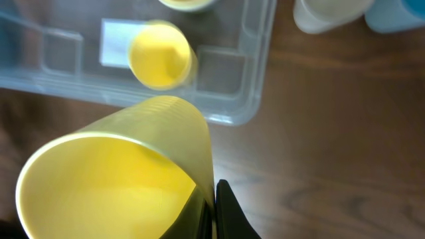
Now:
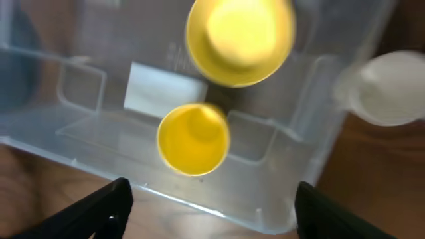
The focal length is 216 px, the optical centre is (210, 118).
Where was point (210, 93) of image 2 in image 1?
hidden
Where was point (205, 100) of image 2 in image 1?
hidden
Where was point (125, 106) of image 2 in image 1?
[103, 62]
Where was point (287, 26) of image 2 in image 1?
out of view
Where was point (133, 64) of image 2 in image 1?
[104, 21]
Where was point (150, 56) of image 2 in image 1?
[118, 10]
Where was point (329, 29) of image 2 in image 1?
out of view
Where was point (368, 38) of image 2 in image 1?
out of view
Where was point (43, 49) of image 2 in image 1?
[23, 24]
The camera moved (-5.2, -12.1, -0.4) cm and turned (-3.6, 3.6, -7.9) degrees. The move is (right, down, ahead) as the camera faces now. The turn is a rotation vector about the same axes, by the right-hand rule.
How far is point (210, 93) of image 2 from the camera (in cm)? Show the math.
Same point in image 1: hidden, so can't triangulate
Depth by eye ≈ 32.7 cm
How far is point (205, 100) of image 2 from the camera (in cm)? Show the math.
Same point in image 1: hidden, so can't triangulate
Depth by eye ≈ 33.0 cm
